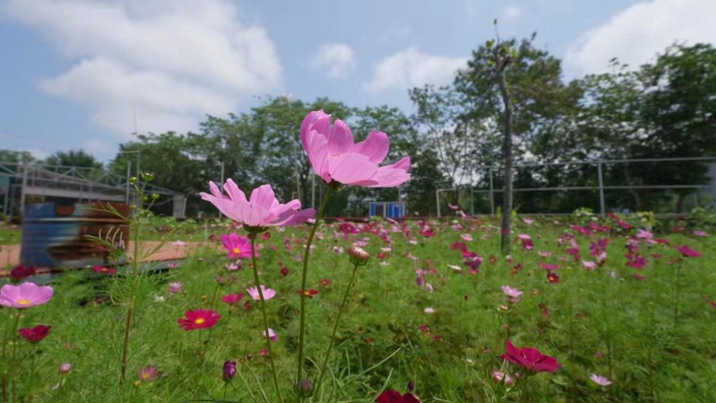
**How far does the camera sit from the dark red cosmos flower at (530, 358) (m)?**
0.48 meters

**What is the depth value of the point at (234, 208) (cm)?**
39 centimeters

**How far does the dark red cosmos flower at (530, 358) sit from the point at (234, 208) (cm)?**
36 centimeters

